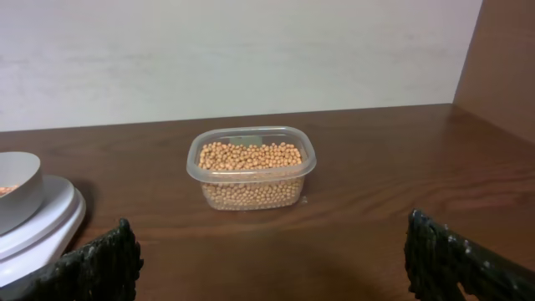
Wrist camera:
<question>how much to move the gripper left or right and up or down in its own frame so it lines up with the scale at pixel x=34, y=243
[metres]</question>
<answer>In the tool frame, pointing the fingers straight at the scale at pixel x=34, y=243 calls for a shift of 0.244 m to the left and 0.137 m down.</answer>
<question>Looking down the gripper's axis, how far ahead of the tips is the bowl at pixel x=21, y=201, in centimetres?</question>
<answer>Projected onto the approach axis, the distance from the fingertips to the bowl at pixel x=21, y=201 comes to 15.7 cm.</answer>
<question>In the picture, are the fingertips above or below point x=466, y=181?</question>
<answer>The fingertips appear below point x=466, y=181 in the picture.</answer>
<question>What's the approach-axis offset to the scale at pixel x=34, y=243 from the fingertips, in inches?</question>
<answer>The approach depth from the fingertips to the scale at pixel x=34, y=243 is about 5.6 in.</answer>
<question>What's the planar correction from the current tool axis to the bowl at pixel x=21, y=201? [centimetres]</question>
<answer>The alignment correction needed for the bowl at pixel x=21, y=201 in the gripper frame is 25.4 cm to the left and 9.5 cm down.</answer>
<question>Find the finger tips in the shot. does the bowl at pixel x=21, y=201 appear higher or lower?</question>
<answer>In the shot, the bowl at pixel x=21, y=201 appears higher than the finger tips.</answer>
